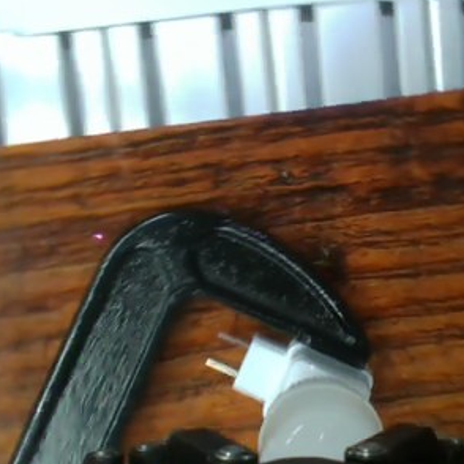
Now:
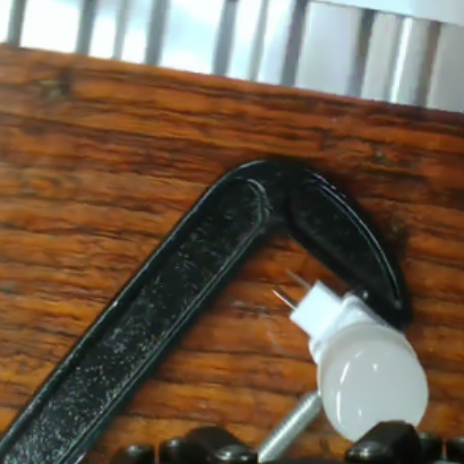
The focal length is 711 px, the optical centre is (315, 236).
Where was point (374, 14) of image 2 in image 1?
[232, 17]
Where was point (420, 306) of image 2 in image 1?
[380, 330]
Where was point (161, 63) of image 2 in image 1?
[9, 141]
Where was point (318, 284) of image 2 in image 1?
[255, 340]
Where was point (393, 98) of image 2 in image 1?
[283, 106]
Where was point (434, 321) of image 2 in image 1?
[400, 342]
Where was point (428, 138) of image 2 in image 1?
[335, 139]
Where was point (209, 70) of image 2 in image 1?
[65, 133]
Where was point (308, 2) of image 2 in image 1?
[151, 24]
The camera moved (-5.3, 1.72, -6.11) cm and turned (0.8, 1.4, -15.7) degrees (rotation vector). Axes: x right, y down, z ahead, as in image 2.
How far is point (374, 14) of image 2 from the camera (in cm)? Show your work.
Match in image 1: (232, 17)
Lens distortion: small
Without the rotation = (232, 17) rotated by (-0.8, -1.4, 15.7) degrees = (276, 11)
Parallax in x = 276 - 374 = -98 px
Pixels from centre = 276 - 315 = -39 px
Depth = (focal length × move right - pixels from centre × move ahead) / parallax = (711 × (-5.3) - (-39) × (-6.11)) / (-98) = (-3768.3 - 238.29) / (-98) = -4006.59 / (-98) = 40.9 cm
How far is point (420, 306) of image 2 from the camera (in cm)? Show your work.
Match in image 1: (380, 330)
Lens distortion: small
Without the rotation = (380, 330) rotated by (-0.8, -1.4, 15.7) degrees = (334, 352)
Parallax in x = 334 - 420 = -86 px
Pixels from centre = 334 - 315 = 19 px
Depth = (focal length × move right - pixels from centre × move ahead) / parallax = (711 × (-5.3) - 19 × (-6.11)) / (-86) = (-3768.3 - (-116.09)) / (-86) = -3652.21 / (-86) = 42.5 cm
